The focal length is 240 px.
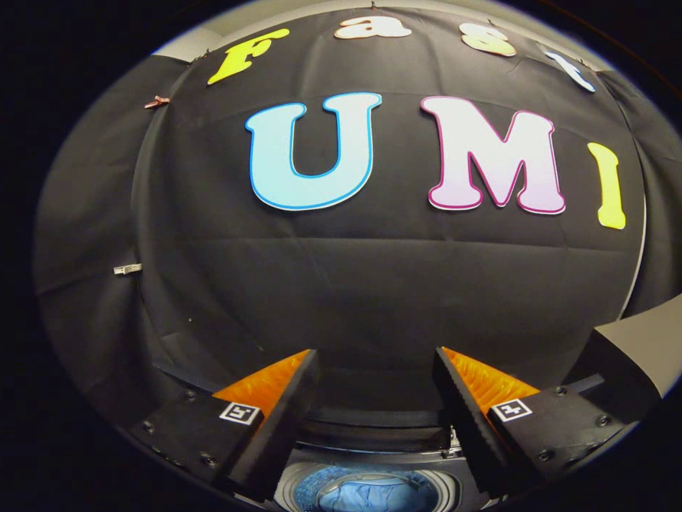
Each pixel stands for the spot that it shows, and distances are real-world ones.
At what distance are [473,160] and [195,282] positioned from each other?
0.800 m

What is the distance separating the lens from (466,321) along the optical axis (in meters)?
0.467

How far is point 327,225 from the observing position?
0.486m

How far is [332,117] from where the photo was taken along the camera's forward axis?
1.454ft

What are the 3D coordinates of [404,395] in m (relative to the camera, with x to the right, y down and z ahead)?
(0.168, 0.464, 0.549)

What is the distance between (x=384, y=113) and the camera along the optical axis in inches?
16.57

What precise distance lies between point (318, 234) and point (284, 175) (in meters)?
0.170

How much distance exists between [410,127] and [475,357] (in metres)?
0.656

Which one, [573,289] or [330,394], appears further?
[330,394]

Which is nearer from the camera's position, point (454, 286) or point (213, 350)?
point (454, 286)

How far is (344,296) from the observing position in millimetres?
510

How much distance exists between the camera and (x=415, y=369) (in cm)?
52.3

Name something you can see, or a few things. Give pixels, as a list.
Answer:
- dark curved band [378, 431]
- washing machine [371, 492]

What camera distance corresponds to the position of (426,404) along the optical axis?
0.544 meters

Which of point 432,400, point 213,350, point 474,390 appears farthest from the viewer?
point 213,350

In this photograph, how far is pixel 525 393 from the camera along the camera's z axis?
6.3 cm

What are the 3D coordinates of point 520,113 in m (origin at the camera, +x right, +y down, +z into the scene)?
(0.411, -0.414, 0.338)

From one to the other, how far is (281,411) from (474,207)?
1.618 feet
